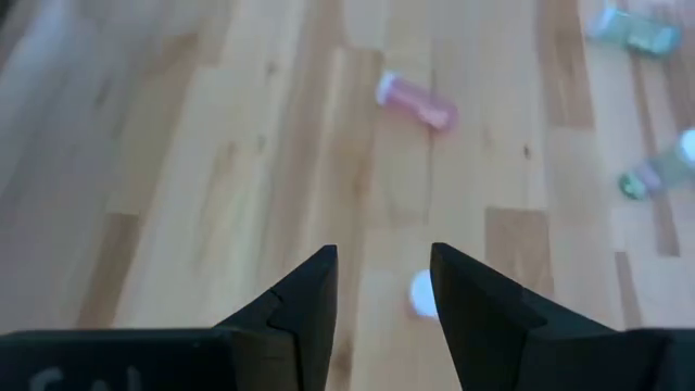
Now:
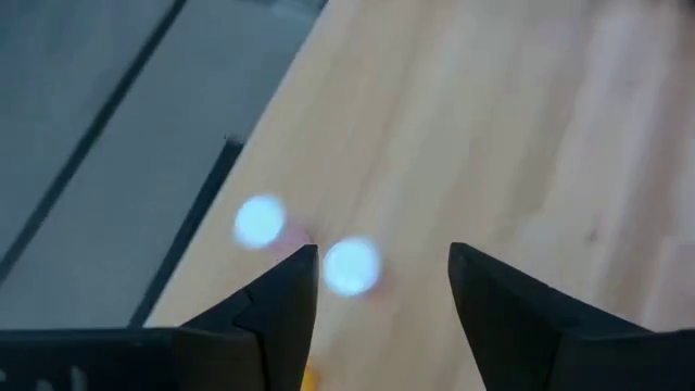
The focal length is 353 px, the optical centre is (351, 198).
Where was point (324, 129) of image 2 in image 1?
out of view
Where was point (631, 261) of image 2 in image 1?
[321, 78]
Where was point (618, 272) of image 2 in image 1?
[310, 91]
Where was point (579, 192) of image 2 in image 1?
[267, 32]
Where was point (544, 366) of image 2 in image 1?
on the gripper
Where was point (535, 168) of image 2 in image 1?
[224, 23]
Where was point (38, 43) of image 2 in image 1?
out of view
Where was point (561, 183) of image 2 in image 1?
[250, 28]
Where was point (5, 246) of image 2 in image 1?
out of view
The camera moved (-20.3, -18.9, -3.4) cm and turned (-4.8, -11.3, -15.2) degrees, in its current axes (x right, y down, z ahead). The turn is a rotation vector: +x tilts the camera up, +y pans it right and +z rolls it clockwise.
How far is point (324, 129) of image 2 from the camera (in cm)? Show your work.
In image 1: out of view, so can't triangulate
Estimated depth ≈ 26.4 cm
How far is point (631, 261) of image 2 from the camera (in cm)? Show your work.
In image 1: (321, 78)
Lens distortion: small
With the camera's turn undone = (321, 78) rotated by (4.8, 11.3, 15.2) degrees = (428, 48)
Parallax in y = 48 - 261 = -213 px
Pixels from centre = 48 - 198 = -150 px
Depth = (focal length * move down - pixels from centre * move ahead) / parallax = (353 * (-18.9) - (-150) * (-3.4)) / (-213) = (-6671.7 - 510) / (-213) = -7181.7 / (-213) = 33.7 cm
